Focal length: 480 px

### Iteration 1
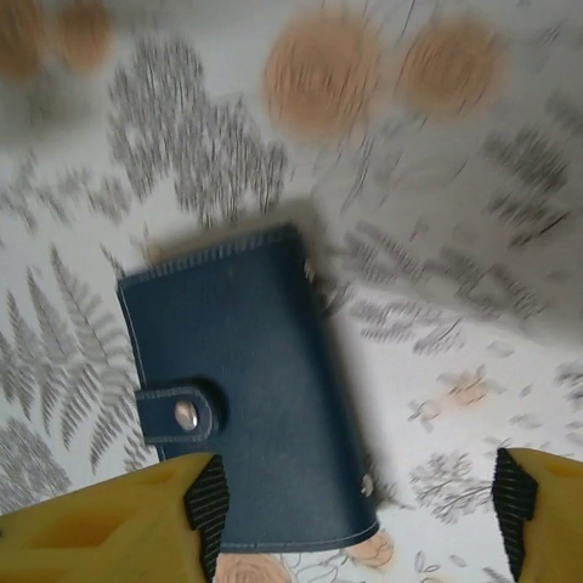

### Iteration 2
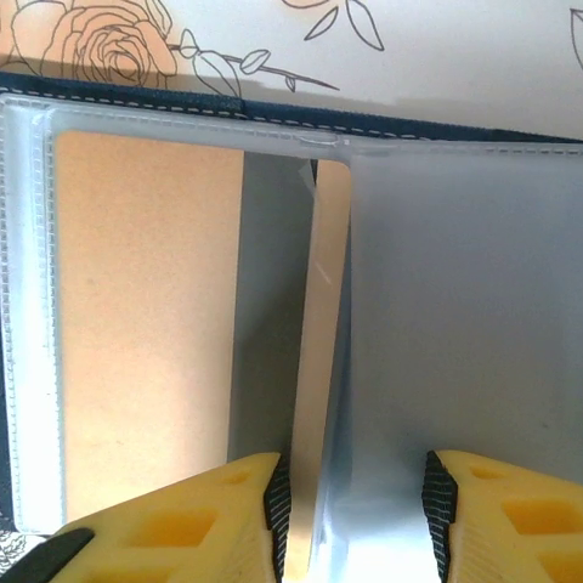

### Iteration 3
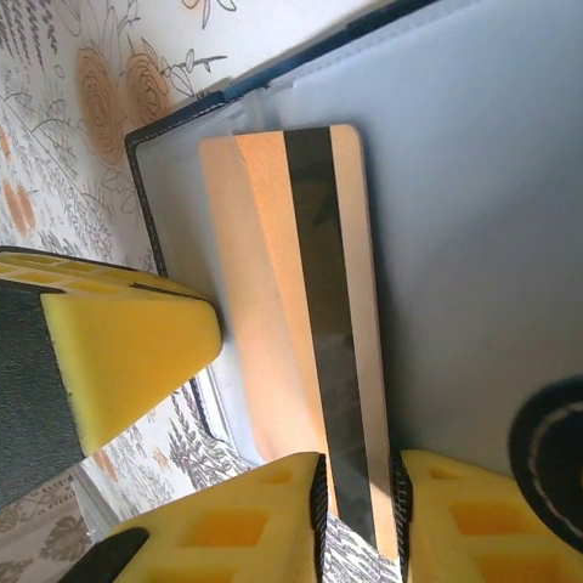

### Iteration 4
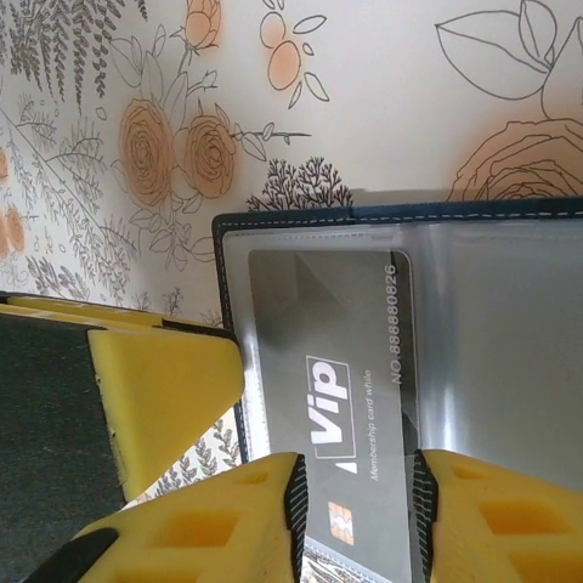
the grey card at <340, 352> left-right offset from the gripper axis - 0.2 inches left.
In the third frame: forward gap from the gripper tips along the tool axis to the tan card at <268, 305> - 0.8 inches.
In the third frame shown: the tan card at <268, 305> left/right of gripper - Left.
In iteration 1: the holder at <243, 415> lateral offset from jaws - 1.5 inches left.
